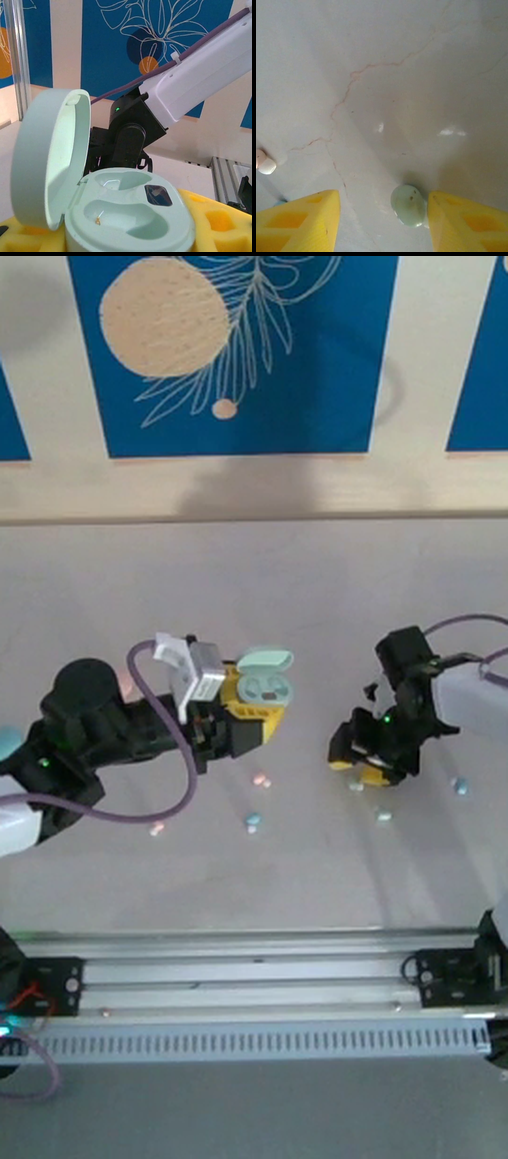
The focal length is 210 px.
(1) Camera-to-mint earbud located at (409, 205) range? No need to be exact. Use a full sentence.
Solution: Looking through the camera, the mint earbud located at (409, 205) is about 10 cm away.
(2) Camera-to-point at (313, 179) range? No need to be exact. Use a full sentence.
Solution: Looking through the camera, the point at (313, 179) is about 15 cm away.
(3) Camera-to-point at (273, 110) range? No need to be exact. Use a full sentence.
Solution: Looking through the camera, the point at (273, 110) is about 12 cm away.
(4) Camera-to-point at (373, 236) range? No need to be exact. Use a full sentence.
Solution: Looking through the camera, the point at (373, 236) is about 15 cm away.
(5) Camera-to-point at (327, 176) range? No need to be exact. Use a full sentence.
Solution: Looking through the camera, the point at (327, 176) is about 14 cm away.
(6) Camera-to-point at (437, 72) range? No need to be exact. Use a full sentence.
Solution: Looking through the camera, the point at (437, 72) is about 7 cm away.
(7) How much distance separates the camera from the point at (288, 11)? No need to be exact. Use a full sentence.
Solution: Measured from the camera, the point at (288, 11) is 8 cm away.
